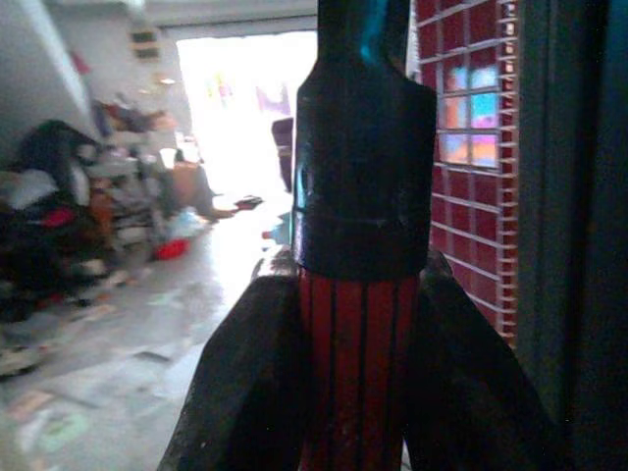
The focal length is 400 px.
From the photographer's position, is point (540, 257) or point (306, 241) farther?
point (540, 257)

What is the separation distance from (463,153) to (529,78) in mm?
117

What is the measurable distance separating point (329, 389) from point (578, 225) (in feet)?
1.874

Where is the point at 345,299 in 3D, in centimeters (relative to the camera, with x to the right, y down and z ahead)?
(0.4, 1.0, 6.1)

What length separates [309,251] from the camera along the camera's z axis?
6.5 centimetres

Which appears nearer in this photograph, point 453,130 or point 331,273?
point 331,273

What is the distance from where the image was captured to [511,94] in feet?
1.473

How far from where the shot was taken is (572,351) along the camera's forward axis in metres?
0.592

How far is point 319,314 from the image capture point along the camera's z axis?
64mm

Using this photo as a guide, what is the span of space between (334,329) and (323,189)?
0.071ft

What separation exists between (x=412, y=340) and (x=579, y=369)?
67.3 centimetres

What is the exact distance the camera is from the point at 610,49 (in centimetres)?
44.6

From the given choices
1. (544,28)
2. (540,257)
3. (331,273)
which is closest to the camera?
(331,273)

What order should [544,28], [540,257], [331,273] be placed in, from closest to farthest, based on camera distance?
[331,273] < [544,28] < [540,257]

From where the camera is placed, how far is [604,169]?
489 mm

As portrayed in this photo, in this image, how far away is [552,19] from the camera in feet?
1.426

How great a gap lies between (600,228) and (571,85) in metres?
0.187

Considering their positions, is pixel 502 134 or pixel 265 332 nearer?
pixel 265 332

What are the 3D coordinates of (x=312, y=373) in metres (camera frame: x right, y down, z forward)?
(-0.001, 0.022, 0.065)

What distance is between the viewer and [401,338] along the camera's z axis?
0.224 feet

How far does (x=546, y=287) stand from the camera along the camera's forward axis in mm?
550

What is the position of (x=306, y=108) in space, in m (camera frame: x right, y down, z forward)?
(-0.002, -0.021, 0.066)

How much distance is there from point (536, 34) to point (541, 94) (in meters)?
0.065
